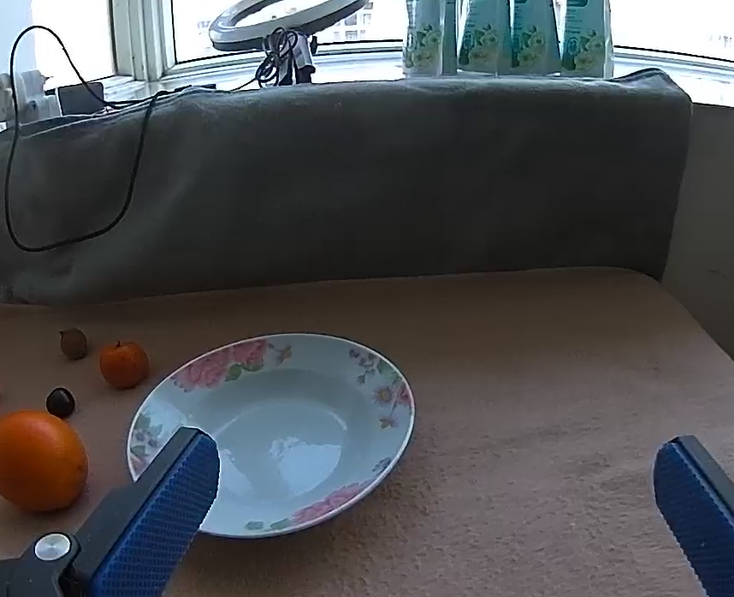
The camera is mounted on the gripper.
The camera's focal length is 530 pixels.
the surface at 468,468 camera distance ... 29.4 cm
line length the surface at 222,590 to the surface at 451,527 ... 12.4 cm
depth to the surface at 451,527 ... 25.7 cm
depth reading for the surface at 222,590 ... 23.1 cm
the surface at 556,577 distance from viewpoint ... 21.9 cm
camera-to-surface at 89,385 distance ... 39.8 cm
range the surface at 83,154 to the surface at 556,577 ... 48.8 cm
